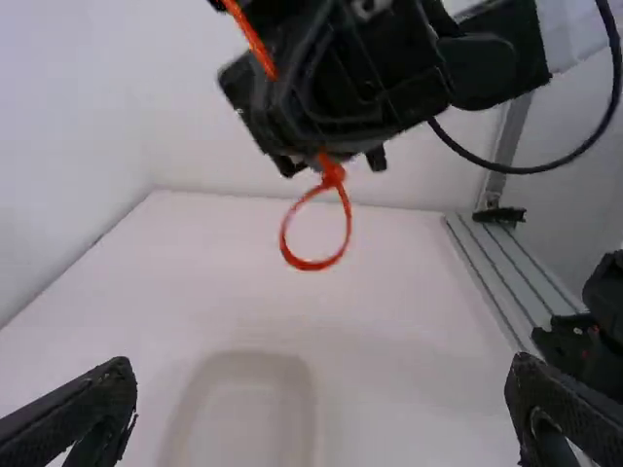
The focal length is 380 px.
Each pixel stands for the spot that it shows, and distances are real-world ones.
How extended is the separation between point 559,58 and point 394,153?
617 millimetres

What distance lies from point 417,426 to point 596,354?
195 mm

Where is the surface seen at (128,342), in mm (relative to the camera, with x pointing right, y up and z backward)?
(-241, -133, -474)

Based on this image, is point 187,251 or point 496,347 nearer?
point 496,347

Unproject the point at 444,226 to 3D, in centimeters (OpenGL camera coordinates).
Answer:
(27.0, 2.4, -82.5)

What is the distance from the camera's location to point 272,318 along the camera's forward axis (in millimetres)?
534

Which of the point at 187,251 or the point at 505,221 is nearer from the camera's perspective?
the point at 187,251

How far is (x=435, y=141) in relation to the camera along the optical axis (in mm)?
828

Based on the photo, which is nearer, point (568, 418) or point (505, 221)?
point (568, 418)

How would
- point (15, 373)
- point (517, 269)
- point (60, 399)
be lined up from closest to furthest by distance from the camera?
1. point (60, 399)
2. point (15, 373)
3. point (517, 269)

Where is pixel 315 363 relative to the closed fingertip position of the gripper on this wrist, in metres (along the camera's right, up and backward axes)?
(-0.005, -0.121, -0.372)

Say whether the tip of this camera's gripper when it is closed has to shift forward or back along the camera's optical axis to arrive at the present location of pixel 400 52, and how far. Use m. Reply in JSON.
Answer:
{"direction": "forward", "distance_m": 0.079}

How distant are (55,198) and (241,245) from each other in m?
0.302

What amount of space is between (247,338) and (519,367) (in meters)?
0.444

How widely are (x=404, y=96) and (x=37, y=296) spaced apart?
61.5 cm

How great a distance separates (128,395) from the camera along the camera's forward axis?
91mm

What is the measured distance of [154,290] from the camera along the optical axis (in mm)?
571

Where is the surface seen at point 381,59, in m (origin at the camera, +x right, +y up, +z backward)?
(0.028, 0.082, -0.175)

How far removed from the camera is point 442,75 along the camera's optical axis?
0.567ft

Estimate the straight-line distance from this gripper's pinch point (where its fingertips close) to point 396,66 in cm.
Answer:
14.4

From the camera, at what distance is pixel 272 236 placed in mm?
746

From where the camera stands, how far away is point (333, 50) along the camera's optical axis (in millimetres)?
161

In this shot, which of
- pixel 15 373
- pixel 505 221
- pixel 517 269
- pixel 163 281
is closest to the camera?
pixel 15 373

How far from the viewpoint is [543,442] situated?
0.265ft

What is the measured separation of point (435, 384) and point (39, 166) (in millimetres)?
622

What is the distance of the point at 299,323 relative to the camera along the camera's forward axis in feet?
1.737

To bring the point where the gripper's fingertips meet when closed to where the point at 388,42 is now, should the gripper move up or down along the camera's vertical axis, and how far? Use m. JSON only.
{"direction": "up", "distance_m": 0.124}
